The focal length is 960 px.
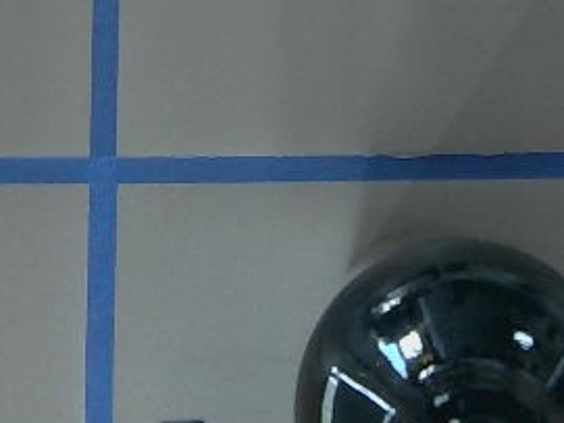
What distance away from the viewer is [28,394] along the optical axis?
37.6cm

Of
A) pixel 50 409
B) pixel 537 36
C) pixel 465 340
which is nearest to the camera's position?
pixel 465 340

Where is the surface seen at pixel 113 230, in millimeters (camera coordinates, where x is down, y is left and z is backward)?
(6, 62, -370)

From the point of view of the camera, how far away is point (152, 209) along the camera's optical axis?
0.37 meters

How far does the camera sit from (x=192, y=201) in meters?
0.37

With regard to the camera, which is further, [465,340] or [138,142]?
[138,142]

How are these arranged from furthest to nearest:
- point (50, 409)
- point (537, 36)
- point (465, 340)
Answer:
point (50, 409)
point (537, 36)
point (465, 340)

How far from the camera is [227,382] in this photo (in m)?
0.37

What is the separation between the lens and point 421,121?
1.169ft

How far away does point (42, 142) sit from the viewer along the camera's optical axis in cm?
37.1

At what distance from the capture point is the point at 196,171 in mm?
365

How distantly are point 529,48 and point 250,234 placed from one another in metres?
0.12

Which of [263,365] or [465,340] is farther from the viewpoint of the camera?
[263,365]

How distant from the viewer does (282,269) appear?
364 millimetres

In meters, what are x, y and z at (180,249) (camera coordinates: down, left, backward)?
(0.013, 0.037, -0.368)

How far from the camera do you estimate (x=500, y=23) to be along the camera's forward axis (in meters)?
0.35

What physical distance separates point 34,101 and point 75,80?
0.02 meters

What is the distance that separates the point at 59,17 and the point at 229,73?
0.222 ft

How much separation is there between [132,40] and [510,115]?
0.476 ft

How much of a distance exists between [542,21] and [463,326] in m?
0.19

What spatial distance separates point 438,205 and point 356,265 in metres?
0.04

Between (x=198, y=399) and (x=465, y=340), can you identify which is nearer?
(x=465, y=340)

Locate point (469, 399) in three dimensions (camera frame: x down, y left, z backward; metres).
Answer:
(0.032, -0.032, -0.167)
